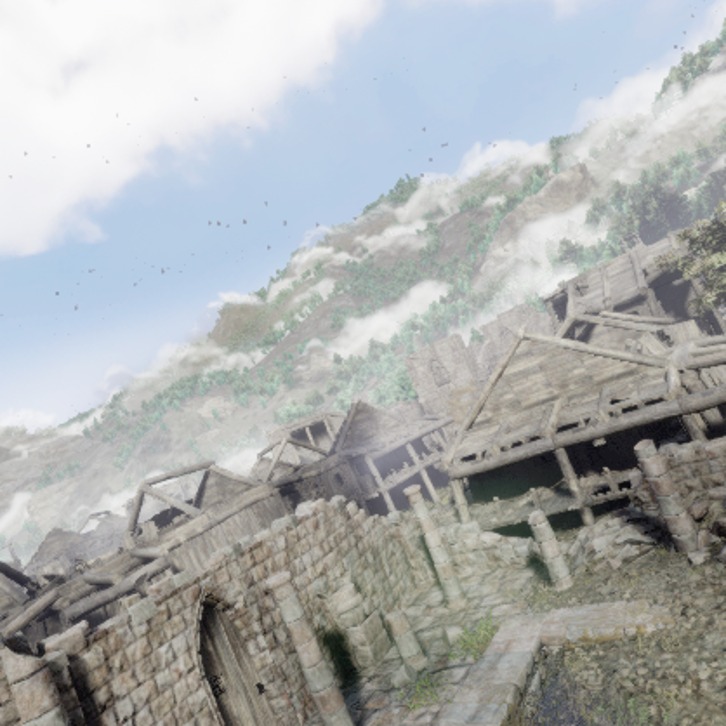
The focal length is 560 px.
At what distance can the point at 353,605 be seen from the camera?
16347mm

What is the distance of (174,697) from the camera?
11.8m

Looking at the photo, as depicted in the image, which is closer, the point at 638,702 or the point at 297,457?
the point at 638,702

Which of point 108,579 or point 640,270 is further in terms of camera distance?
point 640,270

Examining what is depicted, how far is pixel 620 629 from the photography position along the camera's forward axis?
40.9 feet

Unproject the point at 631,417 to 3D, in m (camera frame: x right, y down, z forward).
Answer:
(8.95, 1.88, 19.27)

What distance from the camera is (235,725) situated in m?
13.0

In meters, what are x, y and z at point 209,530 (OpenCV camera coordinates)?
(-8.08, 8.80, 28.47)

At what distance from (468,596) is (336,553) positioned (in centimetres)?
466

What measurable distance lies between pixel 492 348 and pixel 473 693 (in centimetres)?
6876

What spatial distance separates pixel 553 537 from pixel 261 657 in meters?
8.70

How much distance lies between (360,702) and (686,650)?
7.65 m

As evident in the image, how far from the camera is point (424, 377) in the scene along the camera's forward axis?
56919 mm

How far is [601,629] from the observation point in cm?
1272

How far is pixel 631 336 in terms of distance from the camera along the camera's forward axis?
33.8 metres

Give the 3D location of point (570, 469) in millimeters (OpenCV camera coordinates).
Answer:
(7348, 3867, 20352)

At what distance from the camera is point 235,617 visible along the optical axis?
14028mm

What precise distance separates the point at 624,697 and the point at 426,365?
46.4 metres

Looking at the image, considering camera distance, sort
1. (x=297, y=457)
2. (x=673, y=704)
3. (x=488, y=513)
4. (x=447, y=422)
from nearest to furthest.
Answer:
(x=673, y=704) < (x=488, y=513) < (x=447, y=422) < (x=297, y=457)

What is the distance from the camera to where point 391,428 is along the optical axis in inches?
1732

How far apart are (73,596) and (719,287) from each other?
3242 cm

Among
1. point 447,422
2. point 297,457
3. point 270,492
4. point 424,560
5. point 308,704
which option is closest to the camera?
point 308,704

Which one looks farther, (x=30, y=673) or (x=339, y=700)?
(x=339, y=700)
